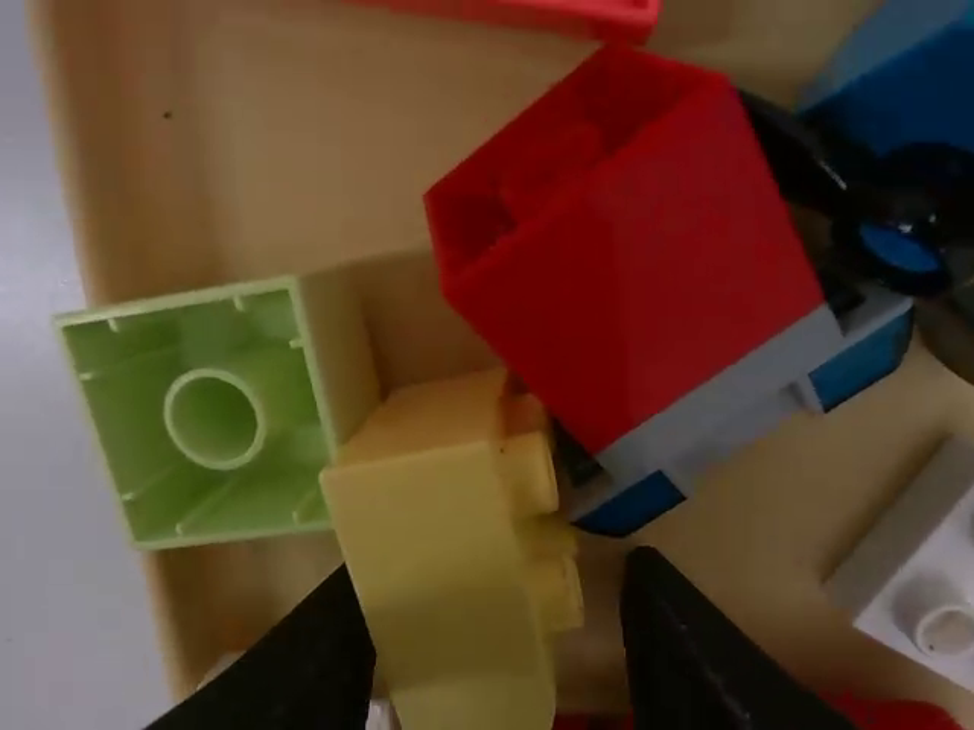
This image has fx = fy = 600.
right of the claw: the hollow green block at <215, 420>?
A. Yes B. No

B.

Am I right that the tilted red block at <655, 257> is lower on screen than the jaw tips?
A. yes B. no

B.

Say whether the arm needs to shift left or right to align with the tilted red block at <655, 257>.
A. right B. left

A.

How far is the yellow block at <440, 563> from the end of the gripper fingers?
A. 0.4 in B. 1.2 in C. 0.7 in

B.

